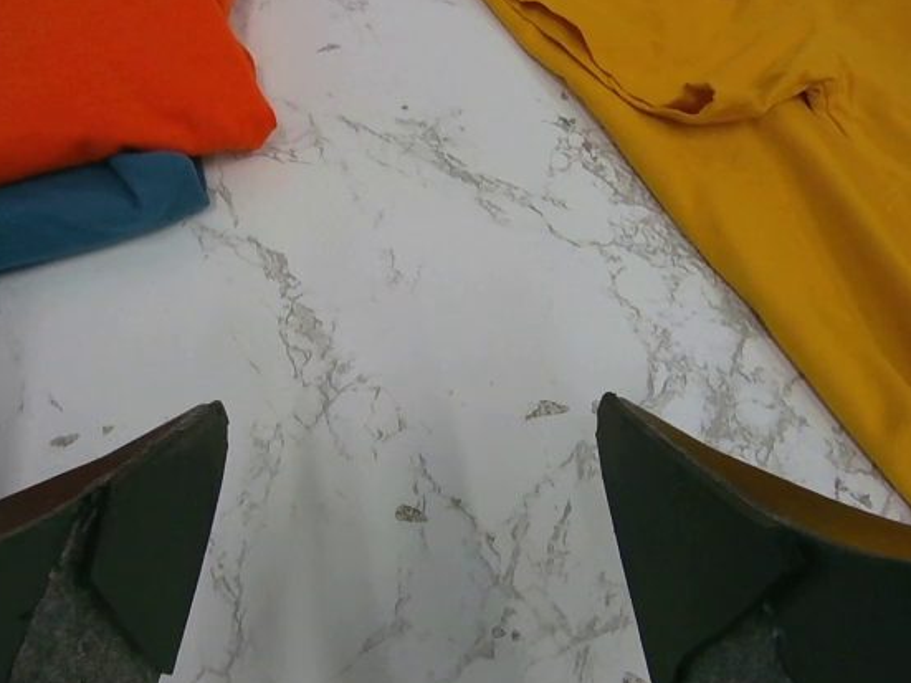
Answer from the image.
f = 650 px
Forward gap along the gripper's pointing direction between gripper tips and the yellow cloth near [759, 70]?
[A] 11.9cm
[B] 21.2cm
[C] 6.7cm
[B] 21.2cm
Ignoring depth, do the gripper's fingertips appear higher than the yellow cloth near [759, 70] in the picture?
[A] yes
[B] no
[B] no
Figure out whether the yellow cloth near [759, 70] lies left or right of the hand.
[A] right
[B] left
[A] right
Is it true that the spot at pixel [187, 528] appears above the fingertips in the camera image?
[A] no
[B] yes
[A] no
